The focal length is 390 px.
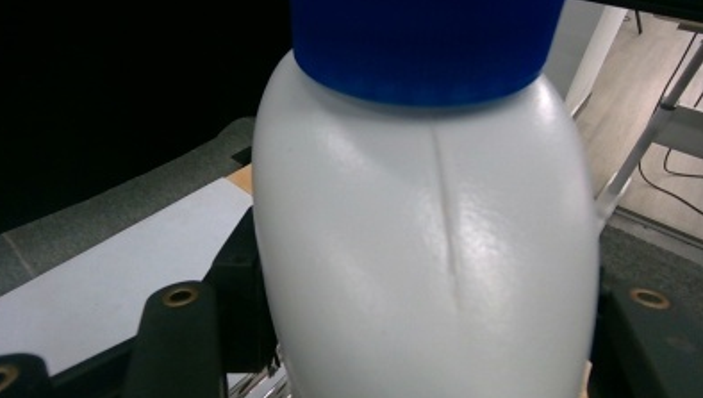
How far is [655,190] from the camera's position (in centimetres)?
148.9

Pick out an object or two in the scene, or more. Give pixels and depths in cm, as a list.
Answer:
- white bottle (427,256): 6.1 cm

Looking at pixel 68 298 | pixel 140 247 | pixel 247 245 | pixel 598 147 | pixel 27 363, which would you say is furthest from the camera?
pixel 598 147

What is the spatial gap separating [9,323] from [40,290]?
0.036m

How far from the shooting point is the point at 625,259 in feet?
4.022

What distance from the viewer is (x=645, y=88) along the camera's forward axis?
2.137 m

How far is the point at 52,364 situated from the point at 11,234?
1316mm

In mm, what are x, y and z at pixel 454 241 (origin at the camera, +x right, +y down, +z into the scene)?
(16, 7, 62)

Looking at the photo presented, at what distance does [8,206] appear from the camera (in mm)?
1173

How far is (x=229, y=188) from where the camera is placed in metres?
0.481

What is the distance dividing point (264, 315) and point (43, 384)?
0.118ft

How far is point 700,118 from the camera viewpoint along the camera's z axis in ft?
3.896

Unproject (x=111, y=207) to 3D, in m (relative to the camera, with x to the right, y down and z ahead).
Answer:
(-0.870, 0.032, 1.400)

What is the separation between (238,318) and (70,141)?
1.450 metres

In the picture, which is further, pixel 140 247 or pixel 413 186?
pixel 140 247

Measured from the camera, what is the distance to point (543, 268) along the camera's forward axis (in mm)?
64

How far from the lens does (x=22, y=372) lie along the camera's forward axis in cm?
6.0

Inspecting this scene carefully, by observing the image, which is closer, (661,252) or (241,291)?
(241,291)
